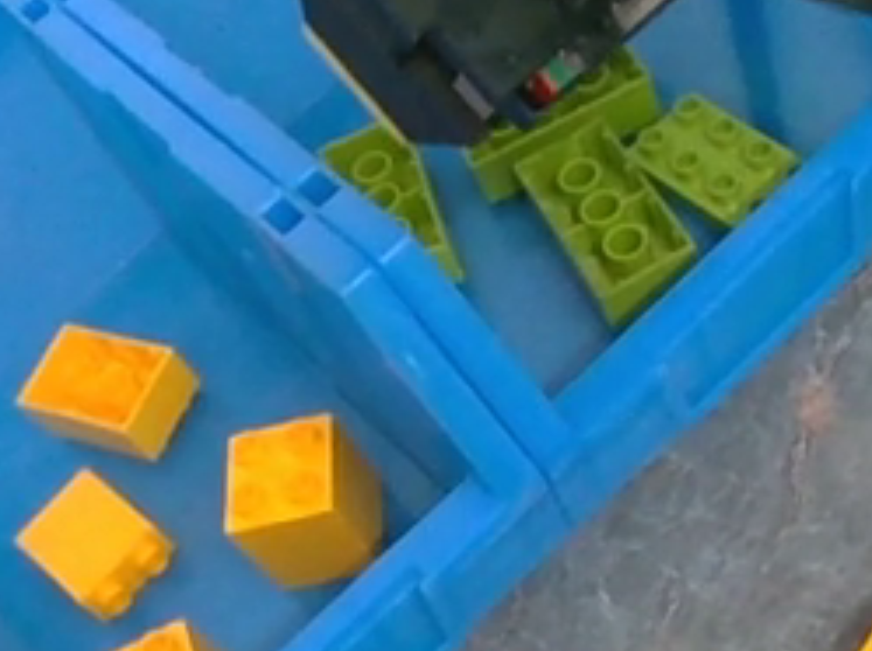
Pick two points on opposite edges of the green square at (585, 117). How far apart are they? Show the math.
Actual size ≈ 6.2 cm
Opposite edges: (482, 182), (648, 79)
Apparent size = √((648 − 482)² + (182 − 79)²) = 195 px
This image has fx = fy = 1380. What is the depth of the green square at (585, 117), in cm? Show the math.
Distance from the camera = focal length × actual size ÷ apparent size = 1380 × 6.2 ÷ 195 = 43.9 cm
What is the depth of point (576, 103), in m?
0.441
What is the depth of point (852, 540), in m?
0.367
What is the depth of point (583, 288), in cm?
43.1
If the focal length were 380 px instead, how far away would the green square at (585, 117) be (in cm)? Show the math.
Distance from the camera = focal length × actual size ÷ apparent size = 380 × 6.2 ÷ 195 = 12.1 cm
